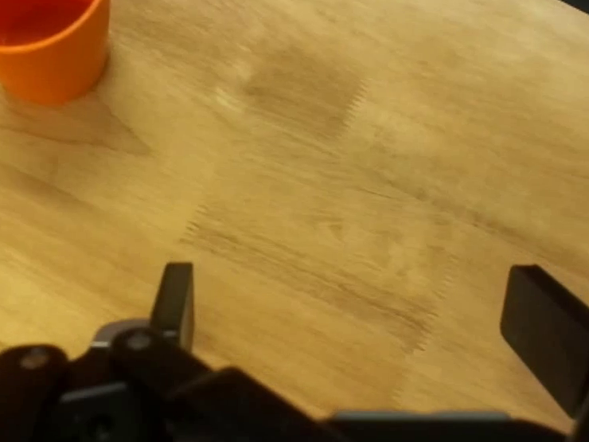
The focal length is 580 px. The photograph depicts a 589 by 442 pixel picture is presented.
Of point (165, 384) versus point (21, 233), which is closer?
point (165, 384)

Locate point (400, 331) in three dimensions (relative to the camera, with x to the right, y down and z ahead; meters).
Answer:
(0.053, 0.056, 0.304)

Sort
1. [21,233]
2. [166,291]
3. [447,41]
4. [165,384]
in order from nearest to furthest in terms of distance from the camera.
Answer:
[165,384] → [166,291] → [21,233] → [447,41]

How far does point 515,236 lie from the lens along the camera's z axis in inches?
12.81

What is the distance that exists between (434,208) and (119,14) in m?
0.195

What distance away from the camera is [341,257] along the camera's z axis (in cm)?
30.3

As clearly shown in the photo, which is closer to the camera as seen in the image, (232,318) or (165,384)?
(165,384)

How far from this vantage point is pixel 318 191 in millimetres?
306

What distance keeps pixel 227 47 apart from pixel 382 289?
5.94 inches

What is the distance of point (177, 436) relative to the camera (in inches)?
3.73

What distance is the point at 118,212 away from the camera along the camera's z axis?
0.283 meters

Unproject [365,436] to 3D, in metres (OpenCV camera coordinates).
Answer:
(0.011, 0.033, 0.091)

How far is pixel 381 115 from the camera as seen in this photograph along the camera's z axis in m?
0.321

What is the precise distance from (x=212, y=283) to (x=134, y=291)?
0.125ft

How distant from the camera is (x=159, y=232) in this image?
286 millimetres

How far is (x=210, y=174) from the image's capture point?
29.6 centimetres

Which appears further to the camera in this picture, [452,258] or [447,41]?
[447,41]

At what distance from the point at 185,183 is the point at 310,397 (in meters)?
0.123

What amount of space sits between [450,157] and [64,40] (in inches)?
8.15

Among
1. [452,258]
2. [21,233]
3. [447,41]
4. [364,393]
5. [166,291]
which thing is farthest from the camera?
[447,41]

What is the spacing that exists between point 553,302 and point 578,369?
0.016m

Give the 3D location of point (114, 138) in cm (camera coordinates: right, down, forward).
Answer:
(-9.1, -4.2, 28.8)

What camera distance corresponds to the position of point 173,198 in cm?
29.0
